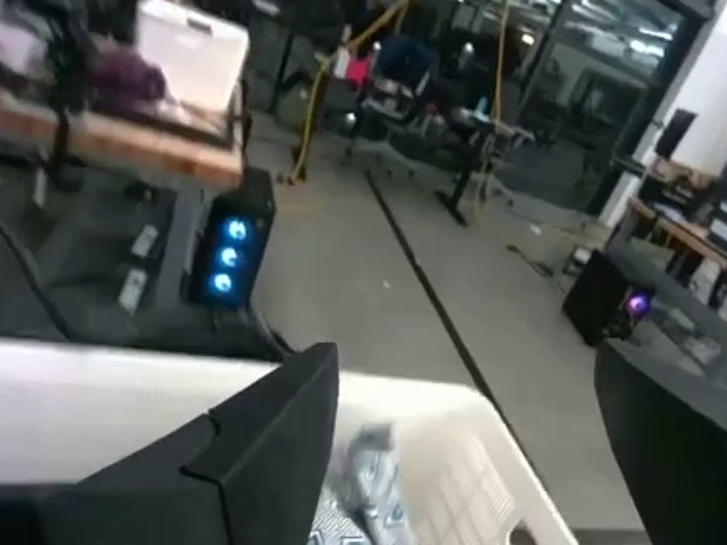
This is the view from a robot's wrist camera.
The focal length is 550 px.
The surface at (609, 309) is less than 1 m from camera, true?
No
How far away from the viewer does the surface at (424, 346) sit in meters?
2.68 m
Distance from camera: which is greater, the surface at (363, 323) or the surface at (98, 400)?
The surface at (363, 323)
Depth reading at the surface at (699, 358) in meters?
2.94 m
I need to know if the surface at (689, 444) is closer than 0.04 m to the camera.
No
